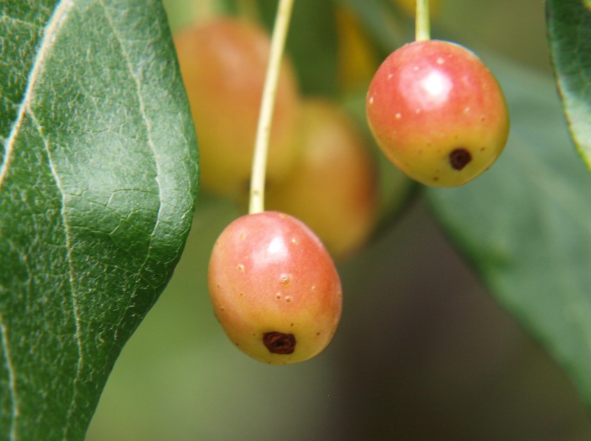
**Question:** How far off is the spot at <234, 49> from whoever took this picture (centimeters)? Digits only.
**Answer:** 8.7

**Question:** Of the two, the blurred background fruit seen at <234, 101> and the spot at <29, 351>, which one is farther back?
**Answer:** blurred background fruit seen at <234, 101>

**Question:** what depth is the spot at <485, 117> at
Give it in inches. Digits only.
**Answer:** 2.5

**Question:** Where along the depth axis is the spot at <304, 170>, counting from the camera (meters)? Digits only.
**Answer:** 0.095

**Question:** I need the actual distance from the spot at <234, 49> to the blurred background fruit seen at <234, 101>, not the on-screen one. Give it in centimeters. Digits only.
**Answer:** 0.4

